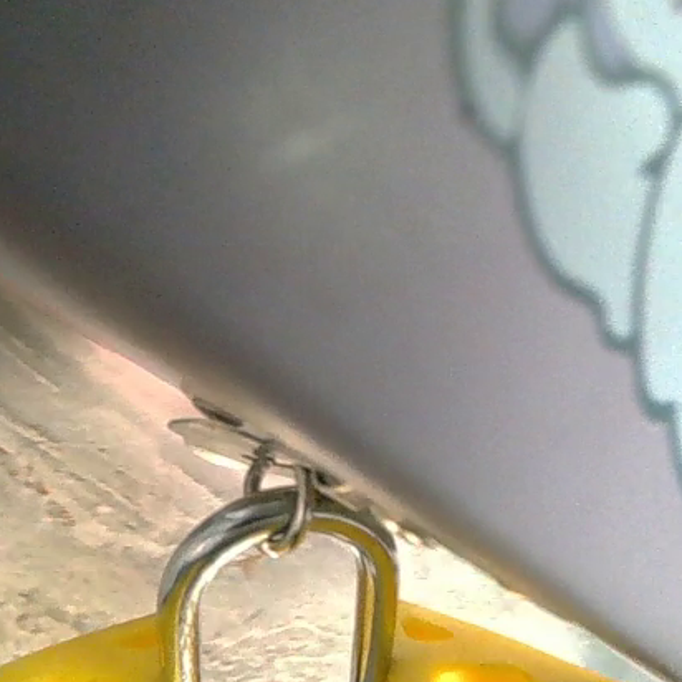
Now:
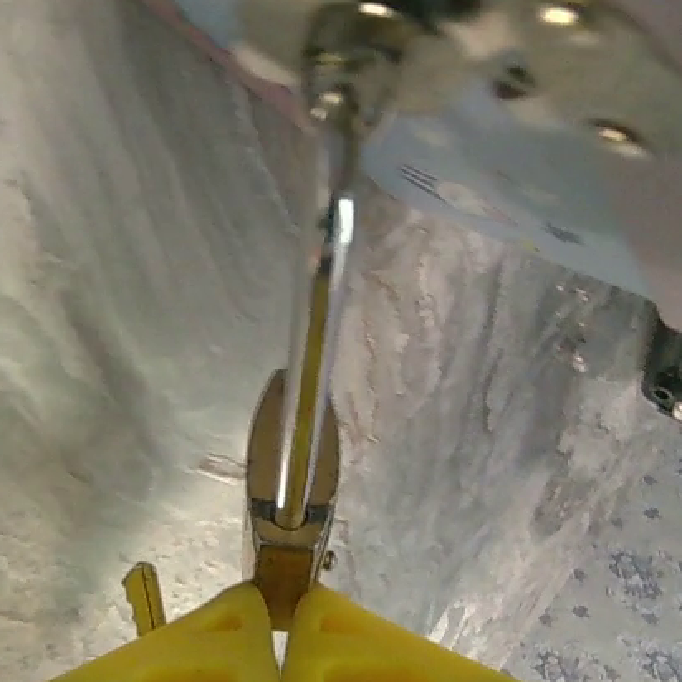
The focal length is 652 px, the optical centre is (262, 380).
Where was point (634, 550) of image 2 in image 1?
out of view
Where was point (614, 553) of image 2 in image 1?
out of view
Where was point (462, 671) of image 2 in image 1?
on the gripper
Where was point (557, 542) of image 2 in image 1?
out of view
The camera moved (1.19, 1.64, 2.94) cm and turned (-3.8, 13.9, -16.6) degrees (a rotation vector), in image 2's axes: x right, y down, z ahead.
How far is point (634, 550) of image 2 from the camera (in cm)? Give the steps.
In image 1: out of view, so can't triangulate
Depth ≈ 60.0 cm
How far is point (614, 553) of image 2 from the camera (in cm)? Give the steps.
In image 1: out of view, so can't triangulate
Depth ≈ 60.5 cm
